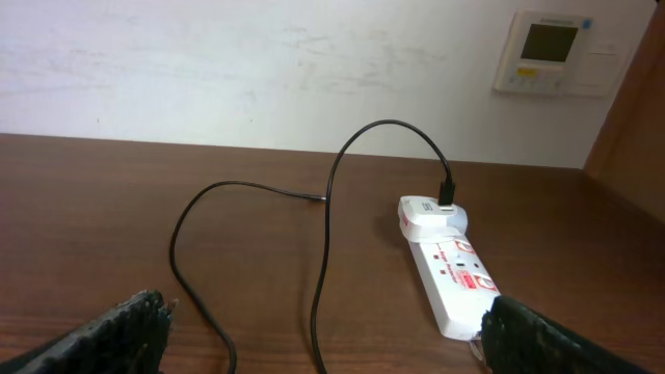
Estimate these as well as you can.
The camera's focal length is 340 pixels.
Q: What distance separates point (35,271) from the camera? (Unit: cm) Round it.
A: Somewhere near 32 centimeters.
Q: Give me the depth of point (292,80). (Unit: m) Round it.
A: 0.56 meters, roughly.
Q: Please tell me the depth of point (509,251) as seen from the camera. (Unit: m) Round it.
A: Close to 0.41 meters.
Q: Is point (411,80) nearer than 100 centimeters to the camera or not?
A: Yes
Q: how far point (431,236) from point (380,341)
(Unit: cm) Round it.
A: About 13 centimeters.
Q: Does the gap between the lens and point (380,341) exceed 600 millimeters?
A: No
